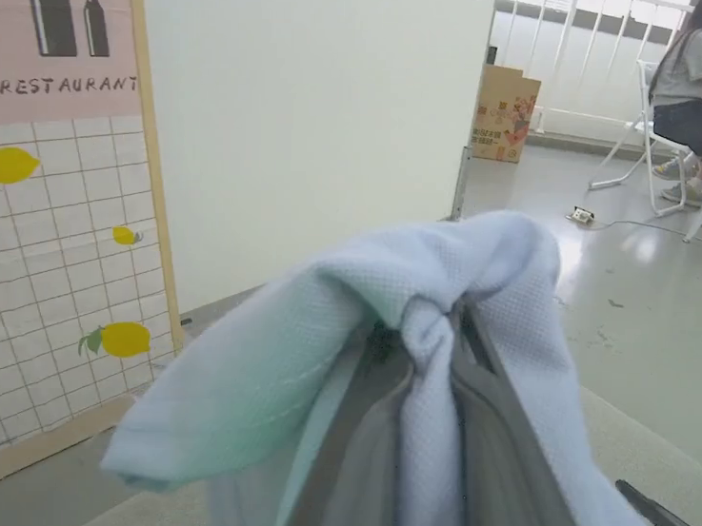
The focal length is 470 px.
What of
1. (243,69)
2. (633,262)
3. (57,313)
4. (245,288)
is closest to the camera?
(57,313)

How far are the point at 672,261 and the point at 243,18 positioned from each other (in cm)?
233.6

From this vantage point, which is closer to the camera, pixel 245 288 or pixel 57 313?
pixel 57 313

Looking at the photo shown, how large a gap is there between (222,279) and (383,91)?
2.132 ft

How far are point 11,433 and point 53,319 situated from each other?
0.24 metres

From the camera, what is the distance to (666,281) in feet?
6.75

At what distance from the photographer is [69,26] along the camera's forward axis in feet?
2.17

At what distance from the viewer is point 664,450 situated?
595 mm

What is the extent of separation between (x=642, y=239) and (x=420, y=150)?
1705 mm

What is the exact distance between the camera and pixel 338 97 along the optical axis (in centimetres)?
117.9

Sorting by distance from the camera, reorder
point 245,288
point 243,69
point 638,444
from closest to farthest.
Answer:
point 638,444 < point 243,69 < point 245,288

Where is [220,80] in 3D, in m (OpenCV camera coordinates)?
(-0.262, -0.373, 0.988)

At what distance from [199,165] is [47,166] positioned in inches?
13.99

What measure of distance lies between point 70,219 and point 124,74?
0.778ft

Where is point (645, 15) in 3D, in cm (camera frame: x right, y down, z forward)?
(197.9, -168.6, 289.4)

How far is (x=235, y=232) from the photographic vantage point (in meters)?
1.18

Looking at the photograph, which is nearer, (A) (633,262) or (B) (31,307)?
(B) (31,307)

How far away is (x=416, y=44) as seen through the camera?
49.27 inches

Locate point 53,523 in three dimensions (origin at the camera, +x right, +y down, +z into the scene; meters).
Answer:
(-0.500, 0.441, 0.819)

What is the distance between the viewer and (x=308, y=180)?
124.3 cm

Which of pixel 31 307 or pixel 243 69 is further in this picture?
pixel 243 69

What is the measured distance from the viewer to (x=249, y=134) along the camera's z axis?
3.557ft

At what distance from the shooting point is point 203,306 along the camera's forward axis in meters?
1.23
